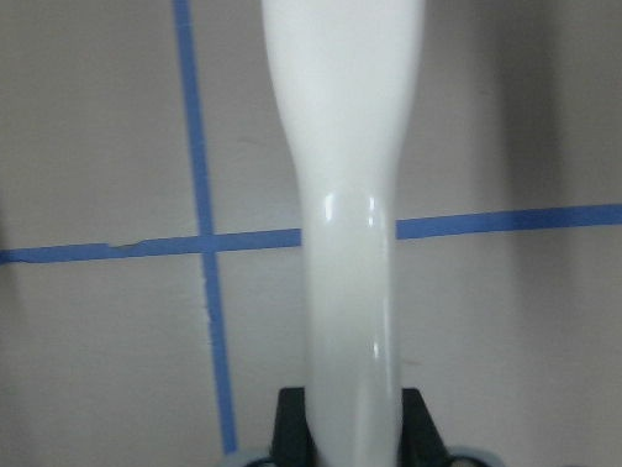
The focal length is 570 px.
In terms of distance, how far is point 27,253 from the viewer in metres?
0.362

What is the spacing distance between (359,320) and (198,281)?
0.713ft

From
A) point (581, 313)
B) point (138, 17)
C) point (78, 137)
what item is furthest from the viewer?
point (78, 137)

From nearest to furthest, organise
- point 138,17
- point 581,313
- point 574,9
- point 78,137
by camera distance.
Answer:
point 574,9
point 581,313
point 138,17
point 78,137

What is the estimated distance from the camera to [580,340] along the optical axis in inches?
11.44

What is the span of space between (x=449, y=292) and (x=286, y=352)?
0.324 feet

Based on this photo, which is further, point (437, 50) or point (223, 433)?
point (223, 433)

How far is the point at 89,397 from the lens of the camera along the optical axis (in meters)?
0.370

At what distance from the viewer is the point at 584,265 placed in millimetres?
284

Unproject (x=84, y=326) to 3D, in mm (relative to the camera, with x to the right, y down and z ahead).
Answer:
(-143, 59, 362)

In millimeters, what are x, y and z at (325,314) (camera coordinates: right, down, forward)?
(3, 19, 136)

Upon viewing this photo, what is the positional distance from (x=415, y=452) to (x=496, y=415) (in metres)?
0.201

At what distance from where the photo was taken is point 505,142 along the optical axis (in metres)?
0.283

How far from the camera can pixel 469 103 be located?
284 mm

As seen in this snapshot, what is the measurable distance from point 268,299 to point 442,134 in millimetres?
132

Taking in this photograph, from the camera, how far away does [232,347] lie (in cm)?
33.9

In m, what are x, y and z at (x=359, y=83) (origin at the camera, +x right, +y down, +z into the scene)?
(0.011, -0.034, 0.128)

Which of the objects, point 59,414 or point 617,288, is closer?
point 617,288

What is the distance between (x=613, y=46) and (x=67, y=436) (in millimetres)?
391

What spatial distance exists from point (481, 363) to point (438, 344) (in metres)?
0.024

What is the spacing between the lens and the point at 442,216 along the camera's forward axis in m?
0.297

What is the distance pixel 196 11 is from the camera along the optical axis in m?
0.309
